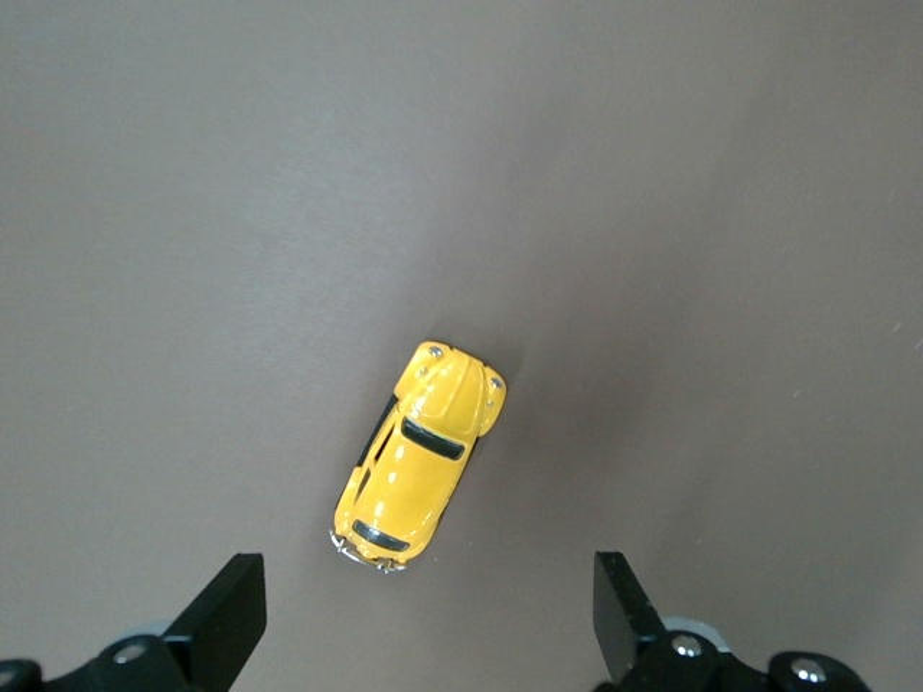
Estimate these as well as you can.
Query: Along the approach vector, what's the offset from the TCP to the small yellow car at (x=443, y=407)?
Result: 8.1 cm more.
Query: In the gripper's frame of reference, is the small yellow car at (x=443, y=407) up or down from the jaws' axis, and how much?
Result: Go 3.1 cm up.
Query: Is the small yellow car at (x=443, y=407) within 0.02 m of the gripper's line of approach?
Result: No.
